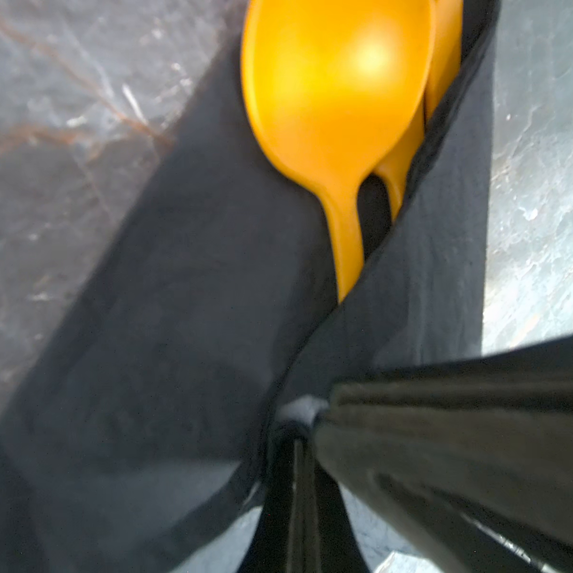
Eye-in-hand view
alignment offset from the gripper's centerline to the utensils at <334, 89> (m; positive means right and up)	0.008, 0.090
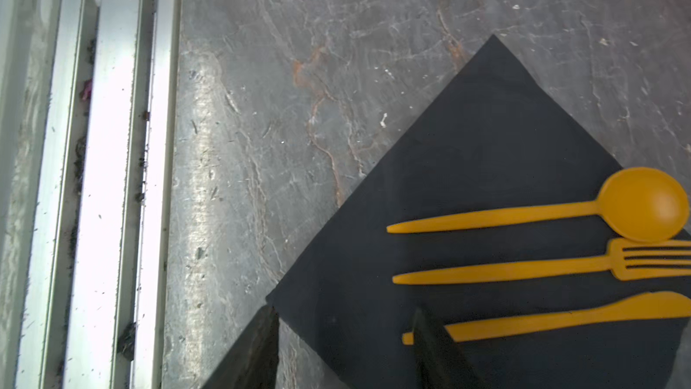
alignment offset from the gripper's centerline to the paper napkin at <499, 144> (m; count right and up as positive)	0.097, 0.015
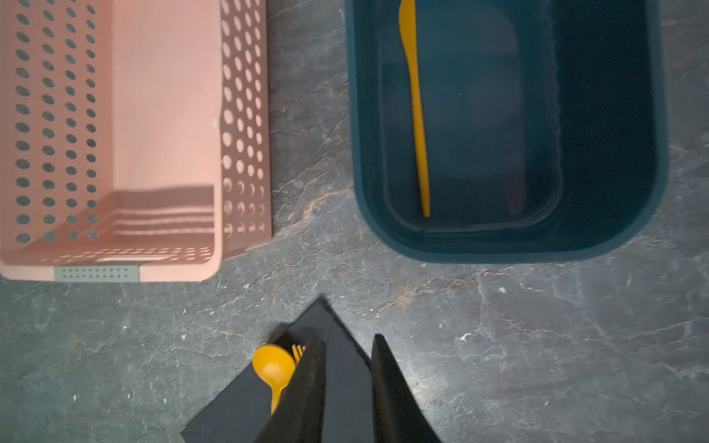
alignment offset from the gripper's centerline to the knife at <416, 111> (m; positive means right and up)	0.061, 0.065
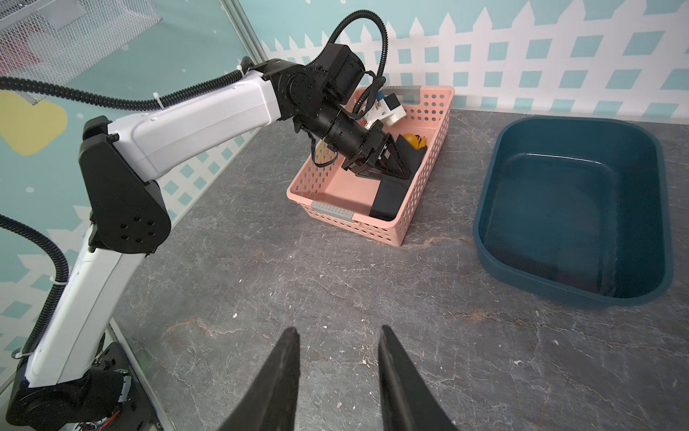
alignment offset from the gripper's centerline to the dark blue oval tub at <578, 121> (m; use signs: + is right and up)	0.340, 0.036
